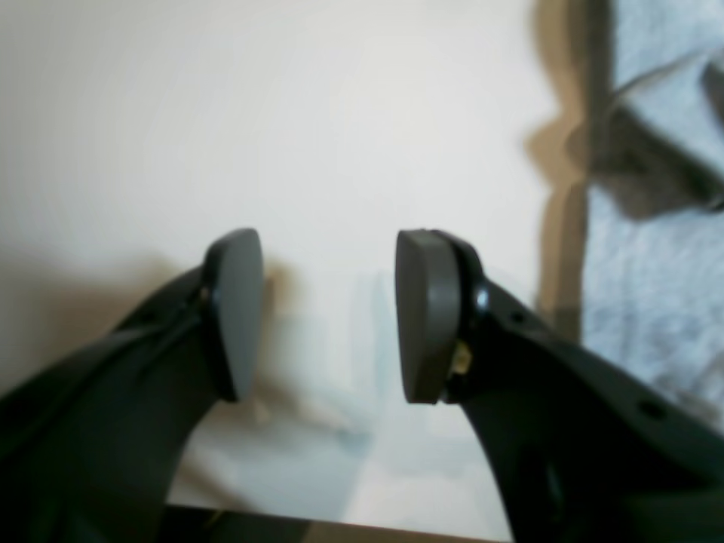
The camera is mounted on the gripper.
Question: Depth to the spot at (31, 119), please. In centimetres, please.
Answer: 24.6 cm

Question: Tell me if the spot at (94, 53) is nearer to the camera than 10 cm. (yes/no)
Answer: no

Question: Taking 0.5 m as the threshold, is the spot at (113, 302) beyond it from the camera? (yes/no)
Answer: no

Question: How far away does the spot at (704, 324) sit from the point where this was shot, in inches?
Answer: 6.1 in

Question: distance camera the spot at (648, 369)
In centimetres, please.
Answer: 15.8 cm

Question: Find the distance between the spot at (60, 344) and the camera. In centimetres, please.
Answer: 27.6 cm

